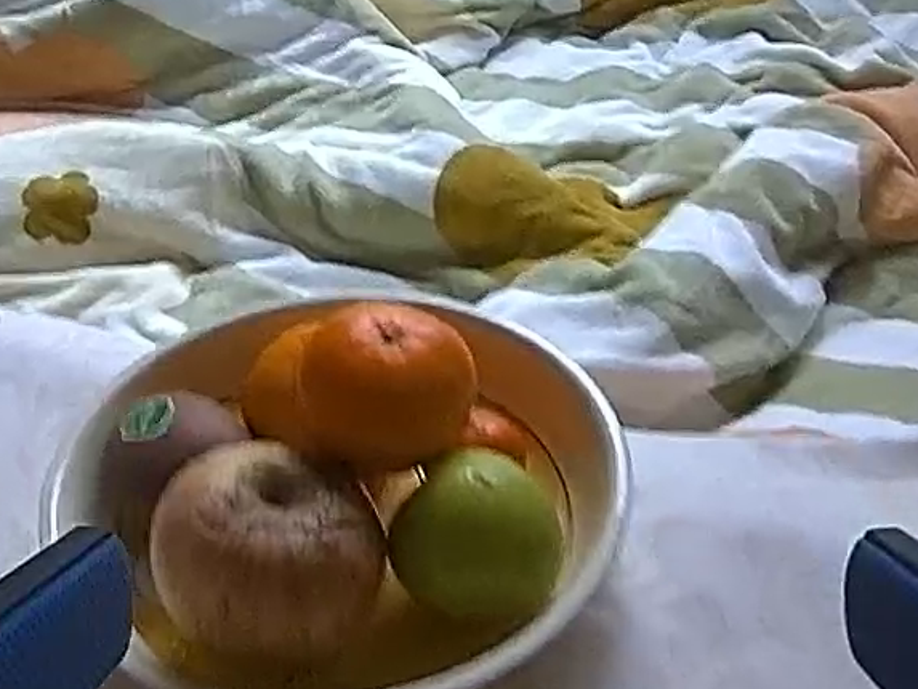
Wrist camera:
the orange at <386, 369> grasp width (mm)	54
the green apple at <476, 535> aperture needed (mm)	51
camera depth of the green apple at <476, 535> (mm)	346
